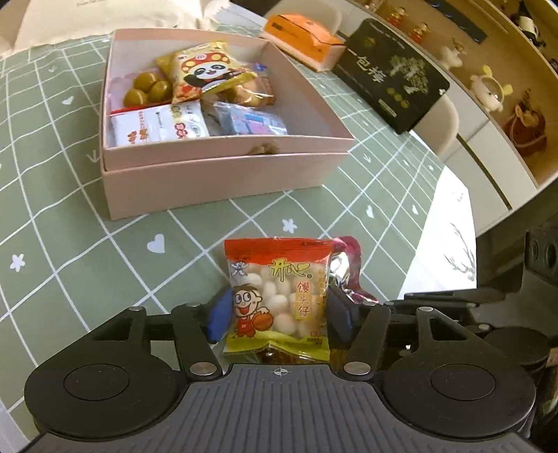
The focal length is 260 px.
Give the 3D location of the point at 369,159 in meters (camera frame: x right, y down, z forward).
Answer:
(0.126, -0.099, 0.345)

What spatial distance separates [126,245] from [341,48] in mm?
537

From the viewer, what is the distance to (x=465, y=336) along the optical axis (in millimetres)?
62

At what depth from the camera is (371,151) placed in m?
0.361

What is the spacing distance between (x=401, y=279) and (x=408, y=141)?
34.3 centimetres

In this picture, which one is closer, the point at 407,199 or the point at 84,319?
the point at 84,319

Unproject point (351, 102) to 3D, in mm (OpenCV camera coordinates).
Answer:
(134, -240, 436)

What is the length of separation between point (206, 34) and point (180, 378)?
32.0cm

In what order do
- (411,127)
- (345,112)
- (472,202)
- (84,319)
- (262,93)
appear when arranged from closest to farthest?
(84,319) → (262,93) → (345,112) → (411,127) → (472,202)

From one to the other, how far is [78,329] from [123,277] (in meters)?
0.047

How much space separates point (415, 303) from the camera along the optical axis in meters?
0.168

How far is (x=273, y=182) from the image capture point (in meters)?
0.216

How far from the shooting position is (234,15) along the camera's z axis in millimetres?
505

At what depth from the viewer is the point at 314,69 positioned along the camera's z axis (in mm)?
444

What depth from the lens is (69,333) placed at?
0.108 m

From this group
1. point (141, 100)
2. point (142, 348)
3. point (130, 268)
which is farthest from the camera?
point (141, 100)

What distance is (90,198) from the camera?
0.154m

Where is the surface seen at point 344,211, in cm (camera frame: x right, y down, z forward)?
(6.5, -1.9, 26.1)

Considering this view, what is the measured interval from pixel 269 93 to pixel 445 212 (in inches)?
13.53

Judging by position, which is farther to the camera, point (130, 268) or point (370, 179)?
point (370, 179)

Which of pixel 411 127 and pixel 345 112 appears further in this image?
pixel 411 127

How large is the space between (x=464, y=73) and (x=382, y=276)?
136.9 centimetres

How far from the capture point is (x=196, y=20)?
13.81 inches
